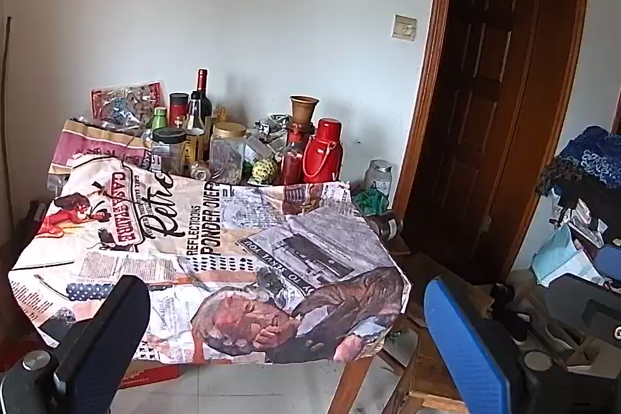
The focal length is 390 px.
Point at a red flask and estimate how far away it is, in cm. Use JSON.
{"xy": [323, 155], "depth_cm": 102.6}
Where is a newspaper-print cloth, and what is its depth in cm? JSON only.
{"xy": [249, 272], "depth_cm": 70.4}
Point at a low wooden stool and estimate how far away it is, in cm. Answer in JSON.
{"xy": [425, 383], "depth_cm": 80.1}
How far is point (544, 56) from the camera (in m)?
1.552
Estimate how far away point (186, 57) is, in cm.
120.5
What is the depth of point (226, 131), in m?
1.009
